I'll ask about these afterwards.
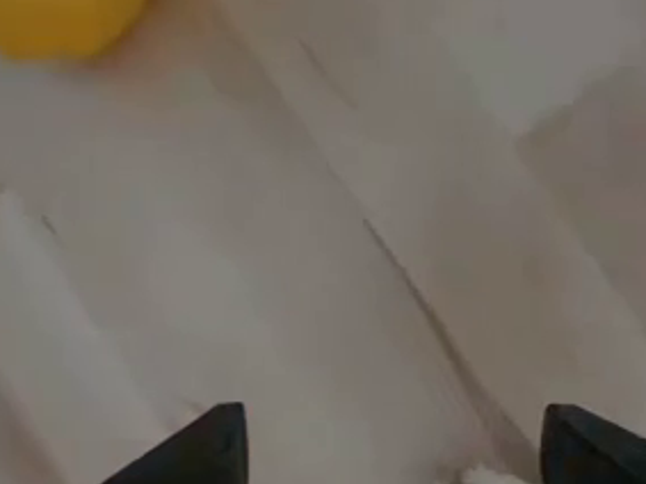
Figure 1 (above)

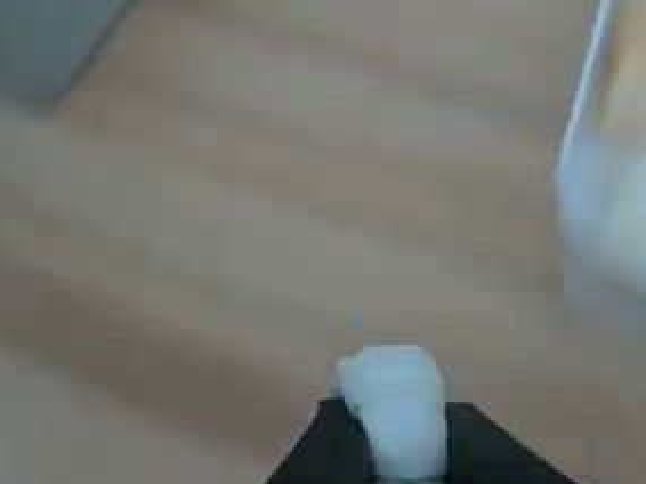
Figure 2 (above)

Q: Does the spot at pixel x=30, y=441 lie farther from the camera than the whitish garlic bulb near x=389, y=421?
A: yes
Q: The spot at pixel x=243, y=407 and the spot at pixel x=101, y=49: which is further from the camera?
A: The spot at pixel x=101, y=49 is further.
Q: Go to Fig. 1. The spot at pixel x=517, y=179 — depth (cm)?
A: 21.5 cm, roughly.
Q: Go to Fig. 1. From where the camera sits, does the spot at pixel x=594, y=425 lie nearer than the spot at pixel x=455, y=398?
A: yes
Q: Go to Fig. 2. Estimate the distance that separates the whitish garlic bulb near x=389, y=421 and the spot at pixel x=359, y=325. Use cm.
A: roughly 14.8 cm
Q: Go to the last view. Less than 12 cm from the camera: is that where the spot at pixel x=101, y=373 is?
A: no
